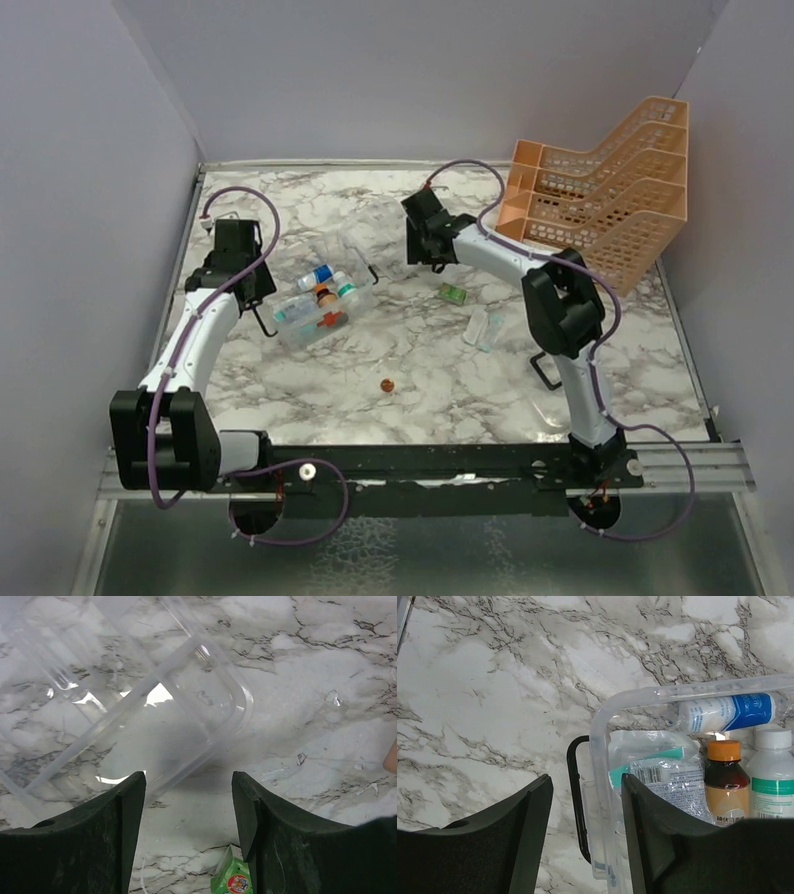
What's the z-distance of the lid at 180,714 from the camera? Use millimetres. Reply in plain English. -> 166 mm from the camera.
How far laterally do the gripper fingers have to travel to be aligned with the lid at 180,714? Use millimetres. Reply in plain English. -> It comes to 6 mm to the left.
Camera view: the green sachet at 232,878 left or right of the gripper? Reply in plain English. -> Going by the photo, right.
